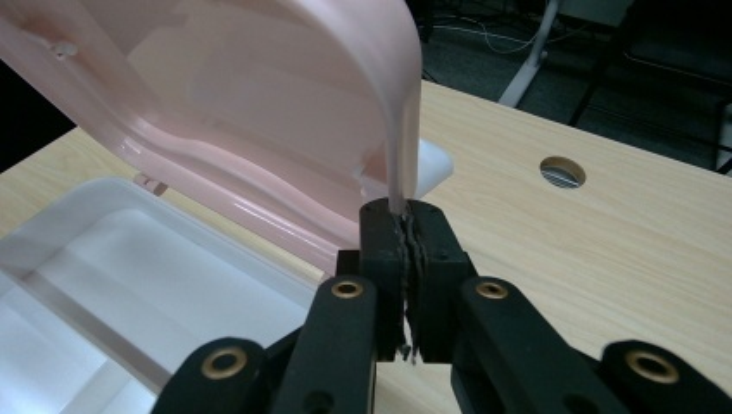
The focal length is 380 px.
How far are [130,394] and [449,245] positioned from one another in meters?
0.189

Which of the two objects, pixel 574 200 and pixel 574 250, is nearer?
pixel 574 250

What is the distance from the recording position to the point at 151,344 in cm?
20.1

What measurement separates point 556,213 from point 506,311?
14.29 inches

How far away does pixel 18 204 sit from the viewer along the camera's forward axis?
393 millimetres

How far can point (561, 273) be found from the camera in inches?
13.39

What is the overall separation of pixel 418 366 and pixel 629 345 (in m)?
0.255

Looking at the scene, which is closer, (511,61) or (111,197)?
(111,197)

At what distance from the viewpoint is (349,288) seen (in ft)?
0.239

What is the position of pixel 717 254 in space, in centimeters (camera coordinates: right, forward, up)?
(33.1, 35.1, -4.5)

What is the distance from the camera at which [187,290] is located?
22.1 cm

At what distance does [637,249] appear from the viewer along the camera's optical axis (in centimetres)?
35.6

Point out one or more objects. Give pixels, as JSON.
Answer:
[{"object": "pink lid", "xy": [259, 111]}]

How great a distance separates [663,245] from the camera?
14.06 inches

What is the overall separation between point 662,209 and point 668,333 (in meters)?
0.140

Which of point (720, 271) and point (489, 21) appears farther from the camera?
point (489, 21)

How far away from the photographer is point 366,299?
0.068 metres

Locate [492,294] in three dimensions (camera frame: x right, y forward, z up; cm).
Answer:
(2.4, 7.0, -1.6)
